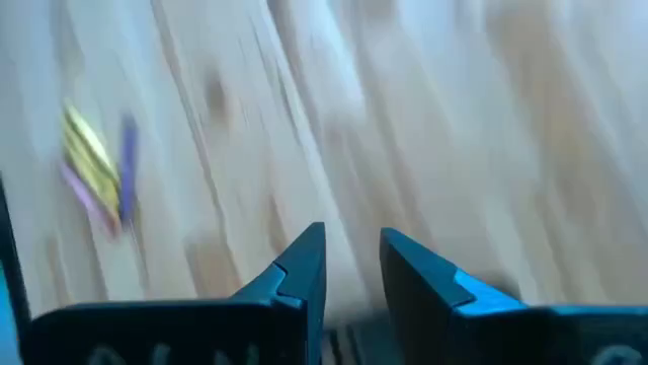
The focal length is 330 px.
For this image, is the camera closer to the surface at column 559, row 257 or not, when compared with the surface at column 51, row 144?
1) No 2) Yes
2
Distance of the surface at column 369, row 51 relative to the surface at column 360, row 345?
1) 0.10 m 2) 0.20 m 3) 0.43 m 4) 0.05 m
2
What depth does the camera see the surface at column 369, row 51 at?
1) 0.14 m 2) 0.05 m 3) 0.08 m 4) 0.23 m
4
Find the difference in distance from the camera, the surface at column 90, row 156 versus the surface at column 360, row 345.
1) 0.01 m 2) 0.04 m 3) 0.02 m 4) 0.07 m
4
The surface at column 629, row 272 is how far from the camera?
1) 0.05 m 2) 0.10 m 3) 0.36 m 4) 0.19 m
4
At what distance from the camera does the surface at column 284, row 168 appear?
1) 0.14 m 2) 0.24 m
2
